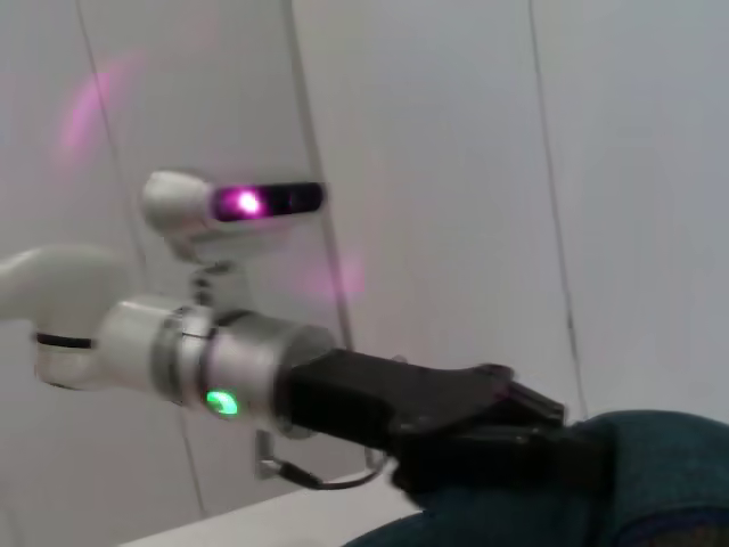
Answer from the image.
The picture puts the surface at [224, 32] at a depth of 1.33 m.
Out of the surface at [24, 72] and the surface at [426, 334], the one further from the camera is the surface at [24, 72].
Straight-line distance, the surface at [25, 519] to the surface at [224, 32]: 1.05 m.
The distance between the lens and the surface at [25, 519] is 1.40 m.
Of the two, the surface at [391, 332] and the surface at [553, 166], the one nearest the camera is the surface at [553, 166].
